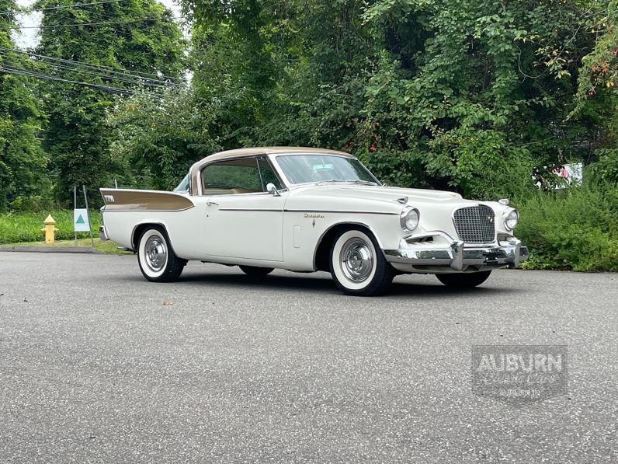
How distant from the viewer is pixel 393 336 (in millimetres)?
6051

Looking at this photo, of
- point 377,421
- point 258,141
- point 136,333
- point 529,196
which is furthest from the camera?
point 258,141

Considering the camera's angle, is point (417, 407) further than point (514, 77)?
No

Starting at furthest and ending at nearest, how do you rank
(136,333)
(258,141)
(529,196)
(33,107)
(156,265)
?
1. (33,107)
2. (258,141)
3. (529,196)
4. (156,265)
5. (136,333)

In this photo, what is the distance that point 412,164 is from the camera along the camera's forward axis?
16.4 m

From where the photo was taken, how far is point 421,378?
184 inches

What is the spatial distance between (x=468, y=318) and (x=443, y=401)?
2728 millimetres

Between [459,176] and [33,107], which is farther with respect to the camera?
[33,107]

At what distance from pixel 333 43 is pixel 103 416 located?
1539 centimetres

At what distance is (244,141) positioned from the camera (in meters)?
19.6

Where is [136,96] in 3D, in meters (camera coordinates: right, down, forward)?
(-4.97, -3.88, 22.61)

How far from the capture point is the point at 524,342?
561 cm

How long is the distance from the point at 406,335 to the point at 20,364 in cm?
282

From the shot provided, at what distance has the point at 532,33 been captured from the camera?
15055 millimetres

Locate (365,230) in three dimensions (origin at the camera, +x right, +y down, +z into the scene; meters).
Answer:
(0.60, -0.02, 8.41)

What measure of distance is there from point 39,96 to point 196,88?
2694 cm

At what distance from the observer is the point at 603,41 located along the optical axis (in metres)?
13.3

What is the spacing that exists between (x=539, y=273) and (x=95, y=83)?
3735cm

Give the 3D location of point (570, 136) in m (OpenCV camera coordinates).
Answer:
(5.43, -1.98, 16.34)

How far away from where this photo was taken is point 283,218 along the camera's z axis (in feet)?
30.0

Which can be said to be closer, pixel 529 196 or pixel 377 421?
pixel 377 421

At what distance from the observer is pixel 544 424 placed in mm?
3727

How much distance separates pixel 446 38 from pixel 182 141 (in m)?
7.87
